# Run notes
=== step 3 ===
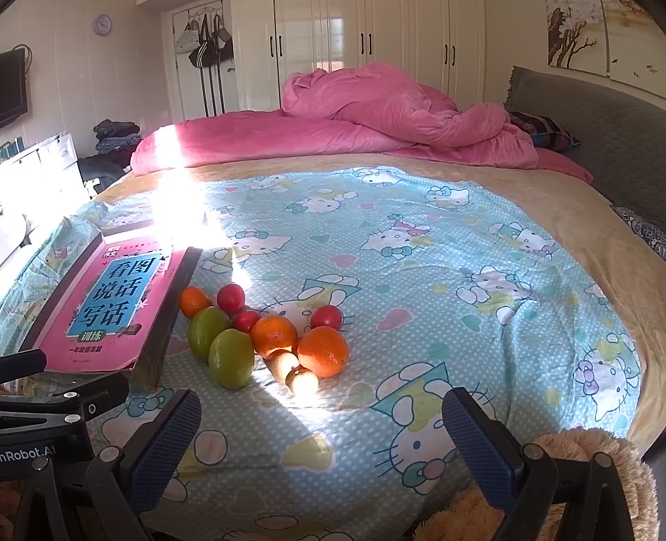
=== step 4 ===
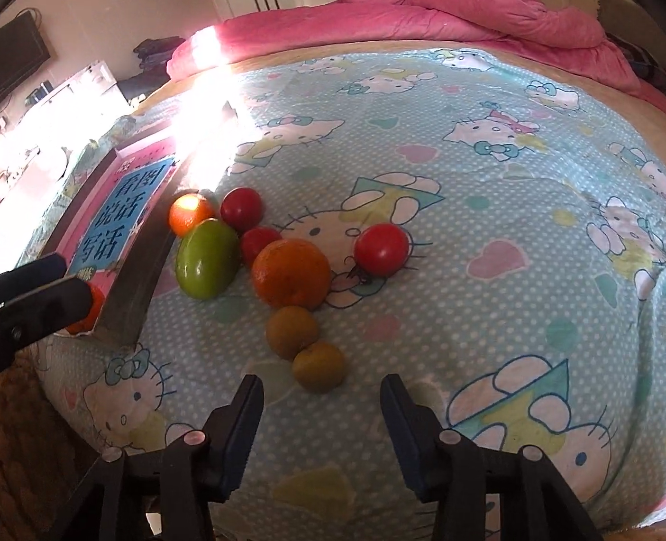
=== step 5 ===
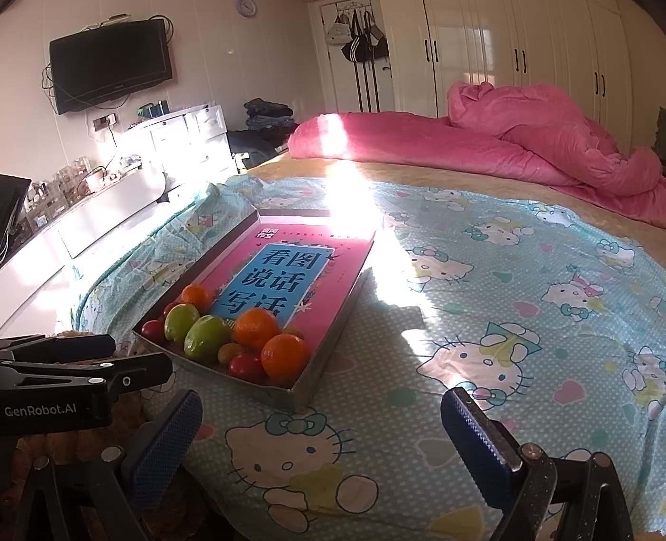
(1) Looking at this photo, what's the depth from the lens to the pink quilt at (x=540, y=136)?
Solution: 58.1 centimetres
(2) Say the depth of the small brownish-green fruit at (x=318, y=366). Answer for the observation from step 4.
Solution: 11.9 centimetres
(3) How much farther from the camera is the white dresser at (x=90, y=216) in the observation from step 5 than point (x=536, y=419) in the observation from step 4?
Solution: 80.4 centimetres
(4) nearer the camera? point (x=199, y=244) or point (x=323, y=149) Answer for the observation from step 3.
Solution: Point (x=199, y=244)
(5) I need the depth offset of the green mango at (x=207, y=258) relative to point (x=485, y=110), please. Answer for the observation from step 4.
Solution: -8.9 centimetres
